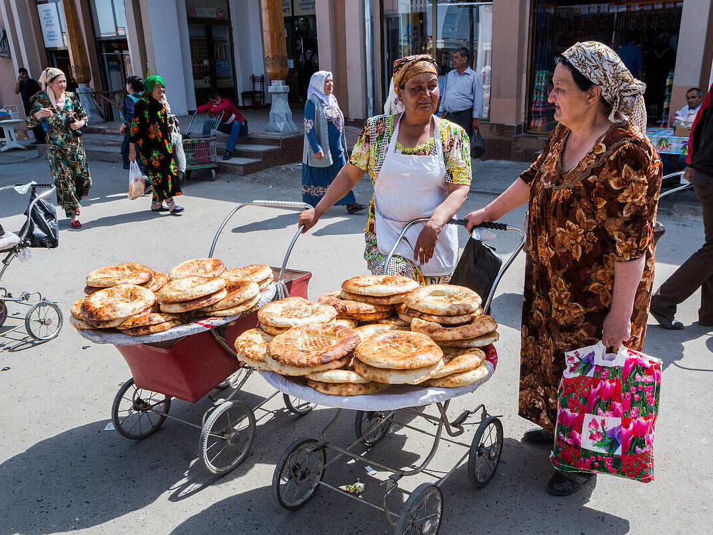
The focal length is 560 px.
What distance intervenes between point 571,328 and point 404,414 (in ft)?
4.47

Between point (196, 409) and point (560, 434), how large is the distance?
236 centimetres

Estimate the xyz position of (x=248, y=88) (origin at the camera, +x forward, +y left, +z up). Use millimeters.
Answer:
(19223, 3750, 6172)

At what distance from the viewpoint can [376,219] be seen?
137 inches

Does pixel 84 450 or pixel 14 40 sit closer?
pixel 84 450

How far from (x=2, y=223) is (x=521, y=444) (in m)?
8.50

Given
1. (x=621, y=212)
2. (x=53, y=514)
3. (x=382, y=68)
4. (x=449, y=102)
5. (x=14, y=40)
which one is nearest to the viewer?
(x=621, y=212)

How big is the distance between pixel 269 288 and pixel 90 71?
702 inches

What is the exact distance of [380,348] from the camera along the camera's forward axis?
89.1 inches

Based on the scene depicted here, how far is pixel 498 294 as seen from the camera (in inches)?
214

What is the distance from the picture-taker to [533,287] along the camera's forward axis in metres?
2.95

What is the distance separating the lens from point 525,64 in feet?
35.3

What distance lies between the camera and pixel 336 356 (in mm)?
2252

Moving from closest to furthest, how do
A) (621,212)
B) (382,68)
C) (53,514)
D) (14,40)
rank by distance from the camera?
1. (621,212)
2. (53,514)
3. (382,68)
4. (14,40)

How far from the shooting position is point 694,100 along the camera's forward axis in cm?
769

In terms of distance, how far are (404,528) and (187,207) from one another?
7751 millimetres

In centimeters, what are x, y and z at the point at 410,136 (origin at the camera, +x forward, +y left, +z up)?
(325, -32, 76)

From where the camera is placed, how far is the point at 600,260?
8.40 ft

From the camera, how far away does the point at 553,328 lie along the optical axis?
2825 millimetres

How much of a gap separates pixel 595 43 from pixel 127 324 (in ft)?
8.08

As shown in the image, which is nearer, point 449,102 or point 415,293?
point 415,293

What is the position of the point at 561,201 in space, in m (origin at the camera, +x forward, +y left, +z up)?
(2.60, -0.96, 0.31)
